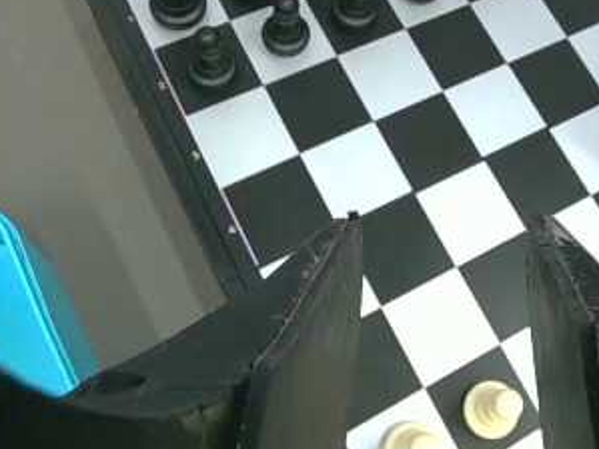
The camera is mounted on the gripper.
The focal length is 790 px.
pixel x=105, y=69 distance from viewpoint (inches):
14.4
pixel x=539, y=69 distance from pixel x=129, y=299 (inches):
8.1
lens-to-pixel x=287, y=329 distance (inches):
3.7
pixel x=393, y=445 depth estimate (inches):
11.6
distance camera to pixel x=583, y=213 (inches):
13.0
